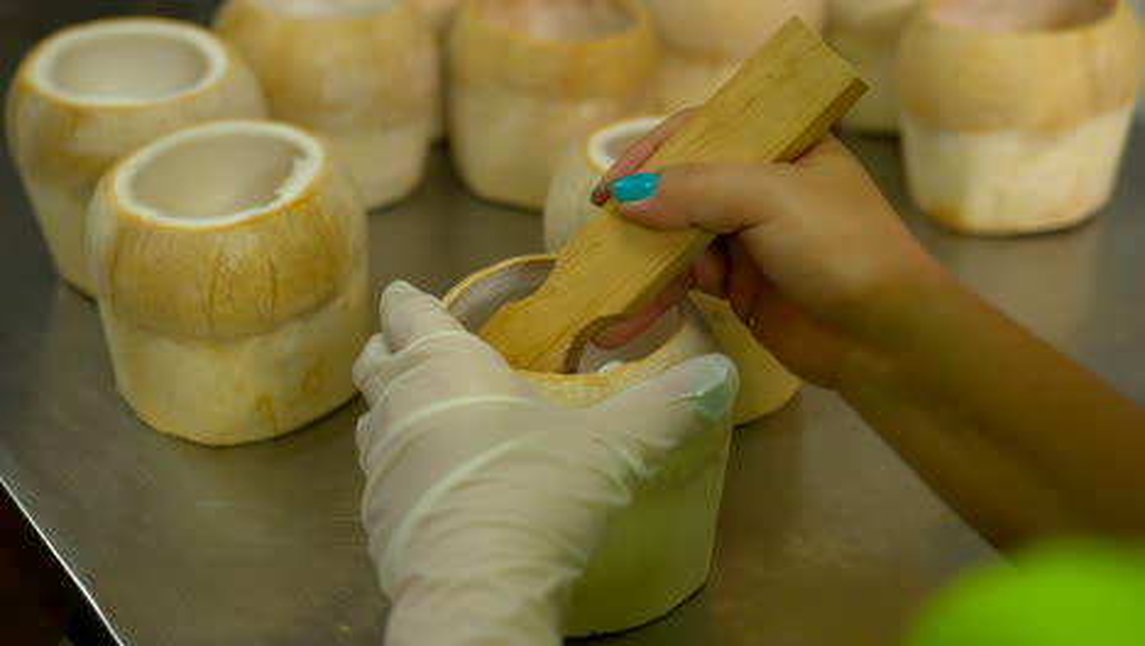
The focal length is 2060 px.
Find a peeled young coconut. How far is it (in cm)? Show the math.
Pixel: (661, 502)
Opposite edges: (549, 258), (676, 605)
Size in the image = sqrt((676 - 549)**2 + (605 - 258)**2) = 370 px
True size ~ 14.0 cm
Distance from the camera = focal length * true size / size in the image = 2060 * 14.0 / 370 = 77.9 cm
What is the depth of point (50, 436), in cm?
88.4
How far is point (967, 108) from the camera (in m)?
1.00
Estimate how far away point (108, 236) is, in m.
0.85
